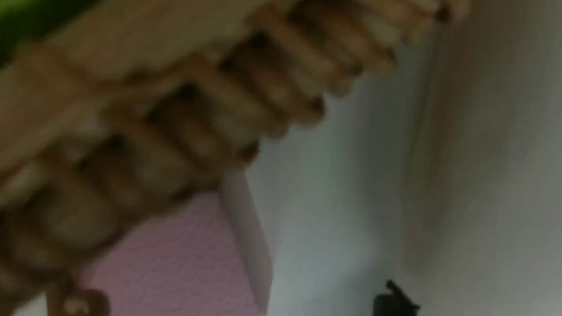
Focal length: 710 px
### Work out how far the spot at pixel 296,251 is from the camera's viewpoint. Measure in millimetres. No need to be exact.
190 mm.

### Which of these is closer to the viewer: the spot at pixel 281,285 or the spot at pixel 545,58?
The spot at pixel 545,58.

### Where along the depth axis is the spot at pixel 288,269, counting from the camera in millimetres? No need to be exact.
191 mm.

### Give me the depth of the spot at pixel 331,147. Measure in millimetres. No need to be exact.
183 mm.

### Which of the spot at pixel 133,261 and the spot at pixel 331,144 is at the greater distance from the camera?
The spot at pixel 331,144.

### The spot at pixel 331,147 to the spot at pixel 133,261, how far in millimetres? No need to be exact.
61 mm.

